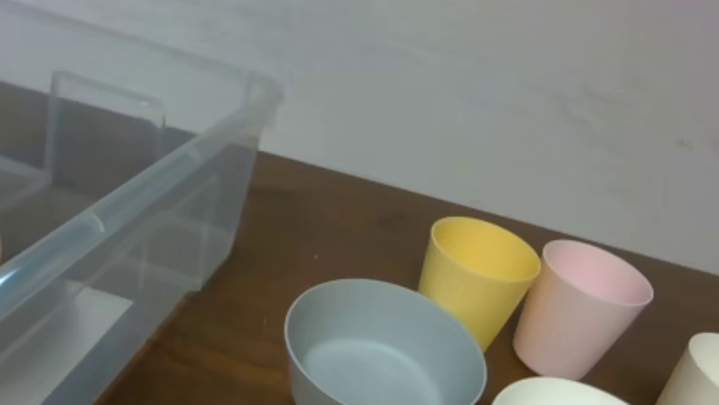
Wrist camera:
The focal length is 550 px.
[request] To spot the yellow cup at (484, 284) near the end of an edge-to-edge sweep of the photo, should the sweep begin at the right or left edge?
[reply] left
[request] Is less or more of the pink cup at (588, 296) found on the photo's right half than on its left half?
[reply] more
